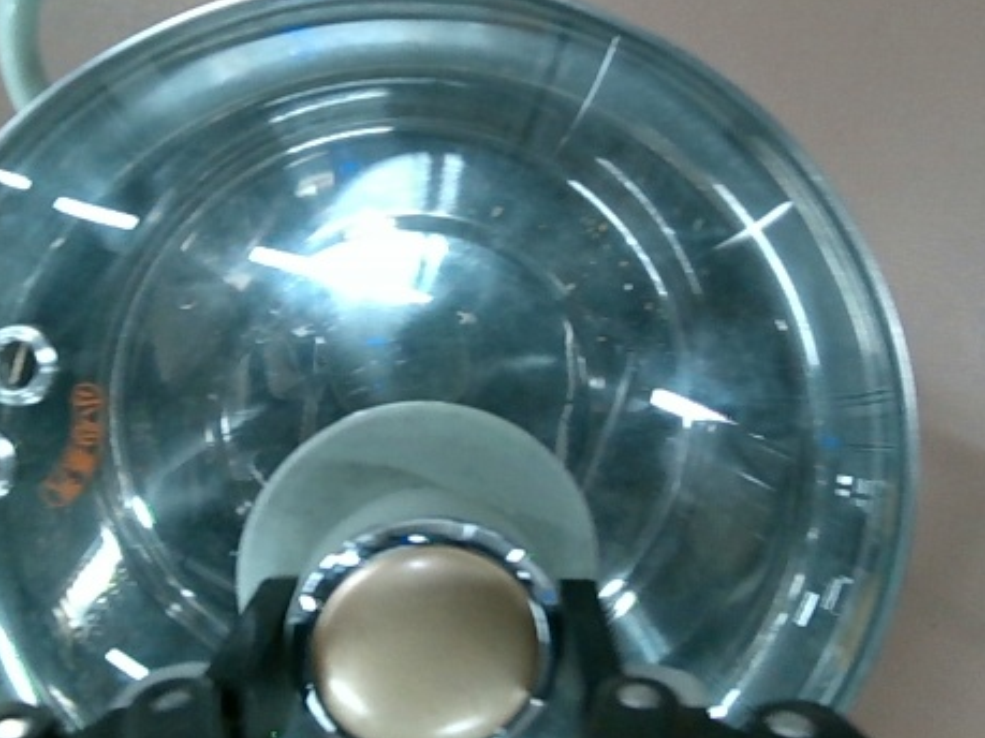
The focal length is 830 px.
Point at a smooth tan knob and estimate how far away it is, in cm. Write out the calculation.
Position in the image: (423, 651)
Edges: (350, 737), (503, 566)
Apparent size = √((503 − 350)² + (737 − 566)²) = 229 px
Actual size ≈ 3.7 cm
Distance = focal length × actual size ÷ apparent size = 830 × 3.7 ÷ 229 = 13.4 cm
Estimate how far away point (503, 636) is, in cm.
13.6
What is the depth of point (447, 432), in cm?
16.1
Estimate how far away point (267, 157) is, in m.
0.187
